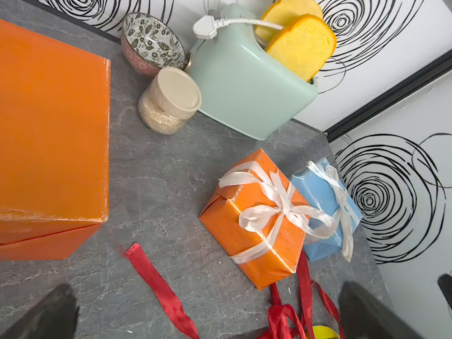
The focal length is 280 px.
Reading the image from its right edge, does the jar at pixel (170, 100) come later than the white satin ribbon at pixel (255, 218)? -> yes
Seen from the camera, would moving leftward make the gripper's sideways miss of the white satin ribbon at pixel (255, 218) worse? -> yes
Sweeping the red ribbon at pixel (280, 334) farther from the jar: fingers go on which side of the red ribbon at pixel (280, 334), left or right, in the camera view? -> left
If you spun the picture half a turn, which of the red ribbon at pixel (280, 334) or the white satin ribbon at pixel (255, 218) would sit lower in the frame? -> the white satin ribbon
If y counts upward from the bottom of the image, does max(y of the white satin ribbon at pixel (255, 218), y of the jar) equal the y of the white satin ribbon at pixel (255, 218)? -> no
